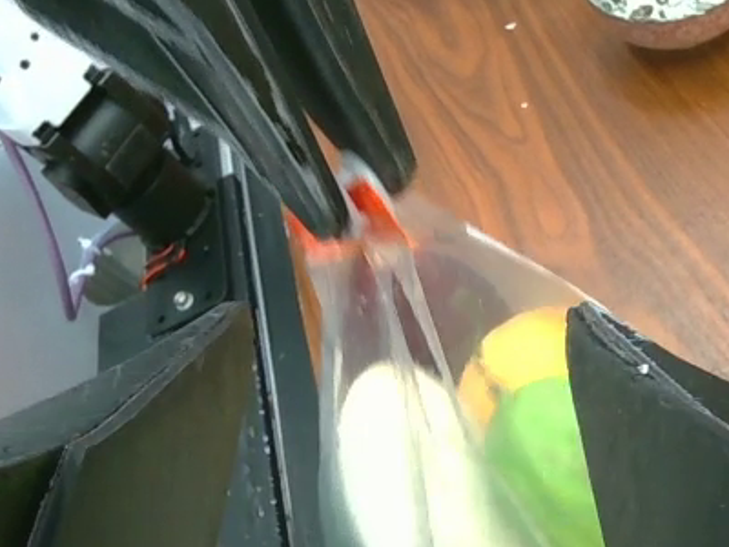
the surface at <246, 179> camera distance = 573 mm
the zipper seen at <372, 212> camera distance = 128 mm
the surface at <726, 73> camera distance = 421 mm
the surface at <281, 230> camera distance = 532 mm
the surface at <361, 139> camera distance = 115 mm
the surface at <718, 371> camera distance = 339 mm
